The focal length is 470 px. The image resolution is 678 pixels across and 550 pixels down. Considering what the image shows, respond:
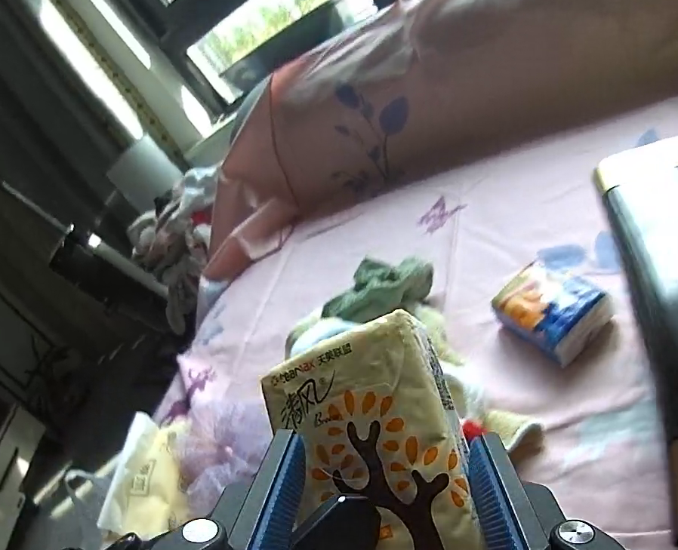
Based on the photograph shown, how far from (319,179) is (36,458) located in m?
1.939

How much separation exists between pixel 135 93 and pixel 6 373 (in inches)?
60.53

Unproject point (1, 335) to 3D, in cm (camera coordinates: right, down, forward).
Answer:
(-172.9, 24.7, 189.6)

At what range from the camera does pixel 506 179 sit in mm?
455

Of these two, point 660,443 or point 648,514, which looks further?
point 660,443

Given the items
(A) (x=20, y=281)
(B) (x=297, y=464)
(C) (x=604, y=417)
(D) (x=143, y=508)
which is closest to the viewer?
(B) (x=297, y=464)

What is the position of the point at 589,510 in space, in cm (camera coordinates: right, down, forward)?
(12.5, 11.7, 18.7)

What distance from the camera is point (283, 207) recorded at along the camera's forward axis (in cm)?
70.3

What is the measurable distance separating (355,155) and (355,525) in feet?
1.975

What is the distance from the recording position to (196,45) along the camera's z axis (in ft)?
4.342

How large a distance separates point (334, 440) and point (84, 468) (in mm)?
1864

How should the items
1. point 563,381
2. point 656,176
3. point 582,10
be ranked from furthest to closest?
point 582,10
point 563,381
point 656,176

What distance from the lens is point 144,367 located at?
169.4 centimetres

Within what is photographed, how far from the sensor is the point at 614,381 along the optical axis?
0.232 m

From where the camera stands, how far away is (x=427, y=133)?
58.0 cm

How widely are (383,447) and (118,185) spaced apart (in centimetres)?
127.0

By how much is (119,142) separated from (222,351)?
1.046 metres

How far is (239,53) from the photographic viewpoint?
4.393ft

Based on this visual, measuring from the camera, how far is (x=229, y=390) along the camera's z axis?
471 mm

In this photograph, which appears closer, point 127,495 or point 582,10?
point 127,495

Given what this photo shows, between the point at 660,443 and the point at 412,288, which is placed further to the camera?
the point at 412,288

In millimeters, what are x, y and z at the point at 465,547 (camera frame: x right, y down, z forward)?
(31, 68, 98)

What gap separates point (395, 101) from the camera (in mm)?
578
